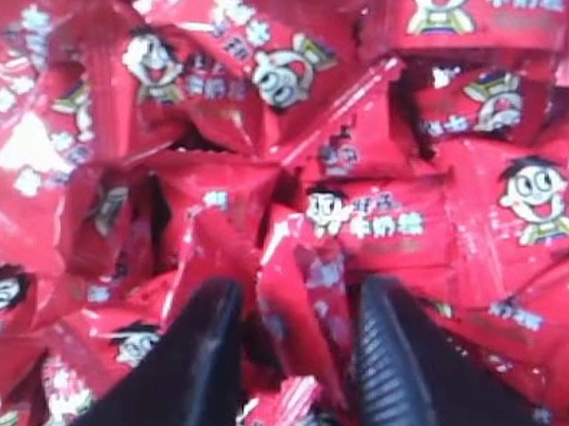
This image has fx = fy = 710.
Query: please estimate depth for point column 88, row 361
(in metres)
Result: 0.155 metres
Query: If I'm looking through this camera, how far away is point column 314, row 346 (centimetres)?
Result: 13.2 centimetres
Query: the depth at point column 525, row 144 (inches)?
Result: 5.4 inches
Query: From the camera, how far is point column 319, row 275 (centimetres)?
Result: 13.0 centimetres
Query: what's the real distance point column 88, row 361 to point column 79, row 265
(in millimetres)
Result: 23 millimetres
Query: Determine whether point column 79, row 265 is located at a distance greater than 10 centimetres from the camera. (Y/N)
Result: Y
